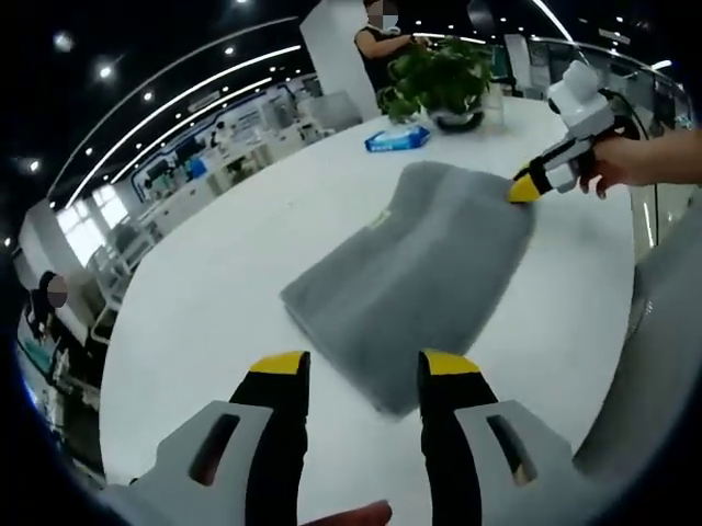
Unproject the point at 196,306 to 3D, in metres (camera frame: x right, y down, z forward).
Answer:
(-0.278, 0.083, 0.318)

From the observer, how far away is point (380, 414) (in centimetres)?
14.7

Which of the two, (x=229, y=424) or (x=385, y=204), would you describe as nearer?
(x=229, y=424)

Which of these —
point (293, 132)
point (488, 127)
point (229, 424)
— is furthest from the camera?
point (293, 132)

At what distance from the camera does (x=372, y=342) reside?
7.70 inches

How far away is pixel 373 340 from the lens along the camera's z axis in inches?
7.74

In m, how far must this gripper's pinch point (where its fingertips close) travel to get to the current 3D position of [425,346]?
0.081

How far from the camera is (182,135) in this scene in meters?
3.568

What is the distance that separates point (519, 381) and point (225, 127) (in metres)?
5.932

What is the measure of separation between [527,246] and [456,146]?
39.8cm

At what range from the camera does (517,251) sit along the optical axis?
0.714ft

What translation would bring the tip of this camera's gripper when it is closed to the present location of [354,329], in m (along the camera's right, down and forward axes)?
(-0.003, 0.017, 0.086)

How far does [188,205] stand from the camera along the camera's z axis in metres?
1.885

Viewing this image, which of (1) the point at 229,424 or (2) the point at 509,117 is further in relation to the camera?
(2) the point at 509,117

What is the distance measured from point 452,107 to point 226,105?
5673mm

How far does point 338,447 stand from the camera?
13.3 centimetres

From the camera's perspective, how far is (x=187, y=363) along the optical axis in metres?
0.230

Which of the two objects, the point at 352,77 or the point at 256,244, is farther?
the point at 352,77

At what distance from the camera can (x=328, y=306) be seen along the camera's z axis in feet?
0.782

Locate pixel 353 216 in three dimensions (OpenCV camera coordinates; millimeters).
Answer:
(-11, -67, 375)

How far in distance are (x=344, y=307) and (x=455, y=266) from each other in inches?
4.80

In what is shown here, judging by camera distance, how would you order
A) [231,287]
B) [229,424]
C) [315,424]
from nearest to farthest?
[229,424] → [315,424] → [231,287]

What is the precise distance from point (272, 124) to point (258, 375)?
139.78 inches

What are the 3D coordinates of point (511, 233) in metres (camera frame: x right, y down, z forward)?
(0.179, -0.028, 0.232)

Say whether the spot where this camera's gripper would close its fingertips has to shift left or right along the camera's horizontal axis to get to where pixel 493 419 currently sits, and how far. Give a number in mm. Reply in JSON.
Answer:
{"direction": "right", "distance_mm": 47}

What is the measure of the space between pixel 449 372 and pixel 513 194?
0.246m

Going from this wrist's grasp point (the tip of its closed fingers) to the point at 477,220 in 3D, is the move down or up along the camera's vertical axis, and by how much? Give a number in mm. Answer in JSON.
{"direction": "up", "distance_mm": 96}
